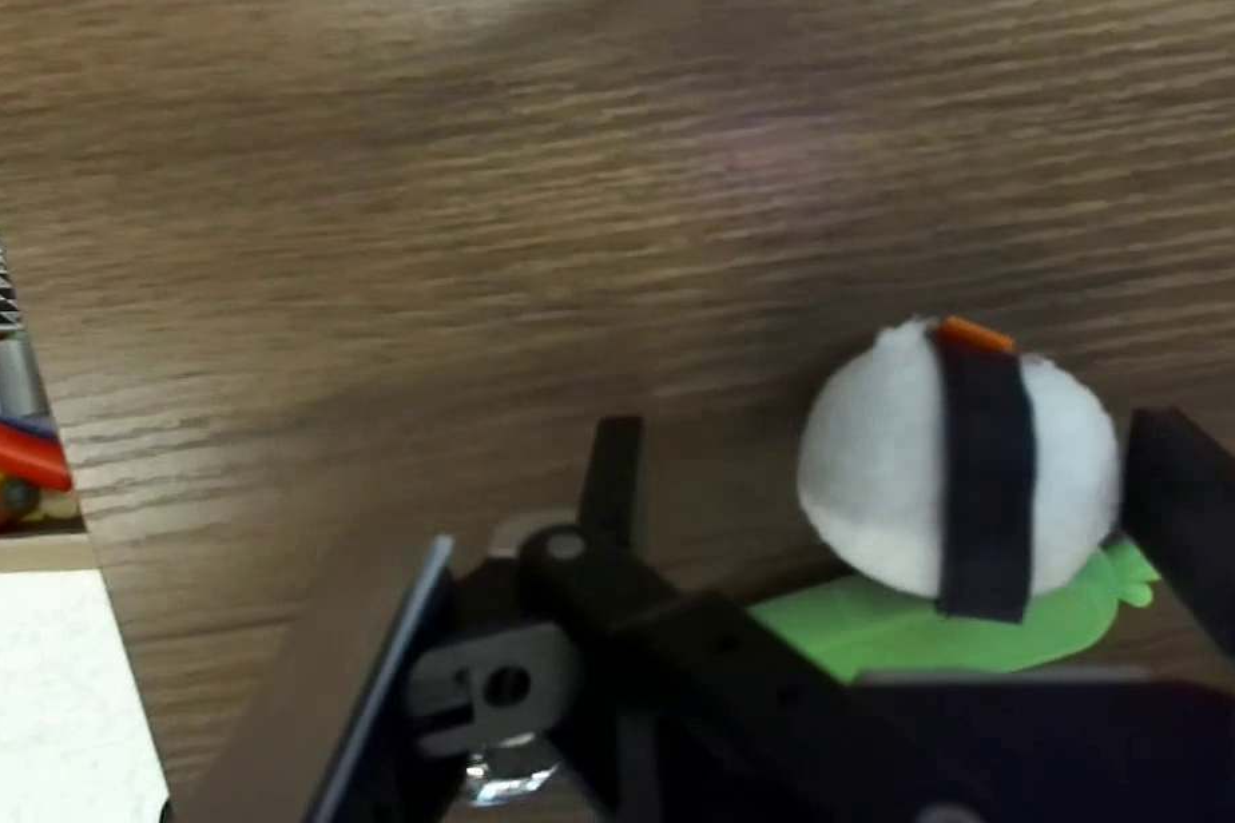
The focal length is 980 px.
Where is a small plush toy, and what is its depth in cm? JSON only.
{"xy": [957, 446], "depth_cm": 14.2}
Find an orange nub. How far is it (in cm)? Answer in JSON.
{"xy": [957, 330], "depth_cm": 15.9}
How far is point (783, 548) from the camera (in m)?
0.20
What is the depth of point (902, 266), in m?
0.18
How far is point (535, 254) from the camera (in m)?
0.18
